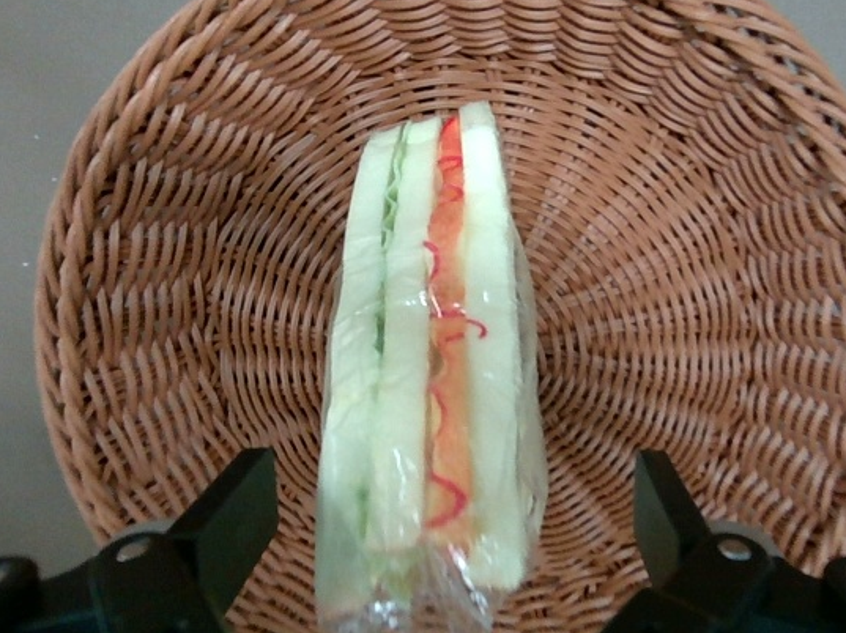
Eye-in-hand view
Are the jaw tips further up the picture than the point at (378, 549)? Yes
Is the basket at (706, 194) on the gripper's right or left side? Right
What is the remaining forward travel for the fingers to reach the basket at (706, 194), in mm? 82 millimetres
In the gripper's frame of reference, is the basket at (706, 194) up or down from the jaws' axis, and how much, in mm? Up by 67 millimetres
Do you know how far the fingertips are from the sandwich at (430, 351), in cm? 3.2 centimetres
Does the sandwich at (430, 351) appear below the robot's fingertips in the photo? No
